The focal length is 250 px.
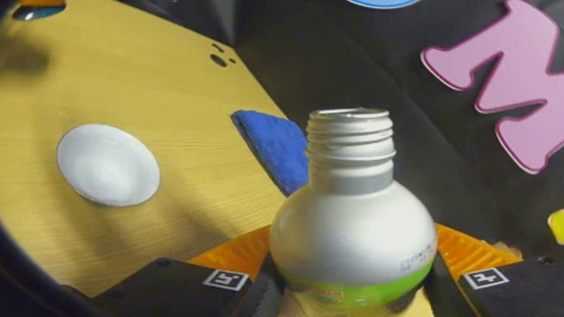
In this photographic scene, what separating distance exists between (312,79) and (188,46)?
28.6 cm

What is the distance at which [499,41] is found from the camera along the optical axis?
24.6 centimetres

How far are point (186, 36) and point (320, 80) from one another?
0.329 meters

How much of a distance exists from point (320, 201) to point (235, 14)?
659 millimetres

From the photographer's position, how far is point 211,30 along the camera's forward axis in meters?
0.553

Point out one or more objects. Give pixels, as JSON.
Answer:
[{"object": "water bottle", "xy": [352, 235]}]

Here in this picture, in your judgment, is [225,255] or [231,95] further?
[231,95]

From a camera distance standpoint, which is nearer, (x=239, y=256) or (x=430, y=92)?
(x=239, y=256)

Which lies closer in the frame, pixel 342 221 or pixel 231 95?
pixel 342 221

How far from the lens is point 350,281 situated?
0.249 feet

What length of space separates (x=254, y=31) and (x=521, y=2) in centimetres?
63.4

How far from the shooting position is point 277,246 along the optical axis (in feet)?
0.320

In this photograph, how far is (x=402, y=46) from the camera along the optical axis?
362 millimetres

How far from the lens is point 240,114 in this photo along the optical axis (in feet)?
1.260

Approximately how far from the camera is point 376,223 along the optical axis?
0.079 meters

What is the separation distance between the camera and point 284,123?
0.478m

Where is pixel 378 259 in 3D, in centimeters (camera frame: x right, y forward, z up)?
(3.1, 7.4, -4.2)

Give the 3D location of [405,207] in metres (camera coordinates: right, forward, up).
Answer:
(0.046, 0.084, -0.023)
